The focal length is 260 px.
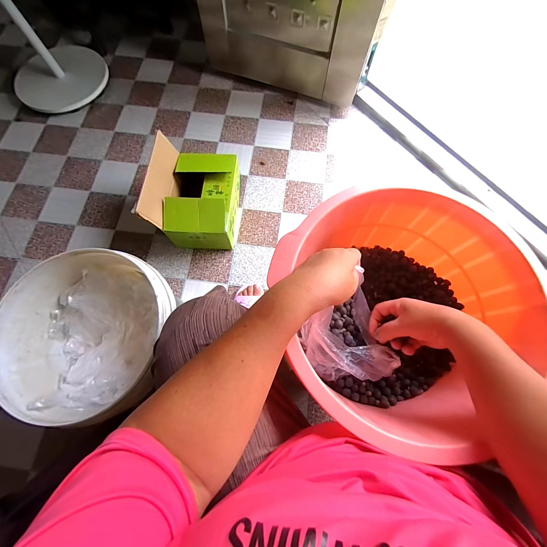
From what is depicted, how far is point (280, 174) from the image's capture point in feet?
3.137

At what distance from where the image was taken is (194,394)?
0.242 metres

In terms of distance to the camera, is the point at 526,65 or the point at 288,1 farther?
the point at 526,65

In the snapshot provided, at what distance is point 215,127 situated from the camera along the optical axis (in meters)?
1.022

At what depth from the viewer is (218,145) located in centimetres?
100.3

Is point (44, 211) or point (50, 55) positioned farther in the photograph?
point (50, 55)

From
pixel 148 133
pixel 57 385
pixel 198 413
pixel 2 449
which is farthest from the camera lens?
pixel 148 133

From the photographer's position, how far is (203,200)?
746mm

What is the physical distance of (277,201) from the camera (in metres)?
0.923

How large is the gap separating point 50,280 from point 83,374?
0.639 feet

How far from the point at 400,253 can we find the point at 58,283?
0.685 m

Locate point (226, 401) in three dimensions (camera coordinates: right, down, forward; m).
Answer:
(-0.044, 0.120, 0.243)

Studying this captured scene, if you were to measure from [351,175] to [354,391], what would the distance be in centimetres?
78.2

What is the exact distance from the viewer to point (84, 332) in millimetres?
581

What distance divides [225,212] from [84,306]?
41.0 centimetres

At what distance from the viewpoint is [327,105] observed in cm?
104.7

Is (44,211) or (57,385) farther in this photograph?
(44,211)

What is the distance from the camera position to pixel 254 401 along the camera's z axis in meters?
0.260

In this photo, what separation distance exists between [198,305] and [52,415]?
336 millimetres

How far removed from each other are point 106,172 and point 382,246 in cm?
99.5

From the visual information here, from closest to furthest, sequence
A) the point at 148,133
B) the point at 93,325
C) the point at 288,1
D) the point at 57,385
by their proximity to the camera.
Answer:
the point at 57,385 < the point at 93,325 < the point at 288,1 < the point at 148,133

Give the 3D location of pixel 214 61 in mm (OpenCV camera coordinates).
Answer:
(-242, -864, 1055)

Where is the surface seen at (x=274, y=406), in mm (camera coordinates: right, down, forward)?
(2, 176, 344)
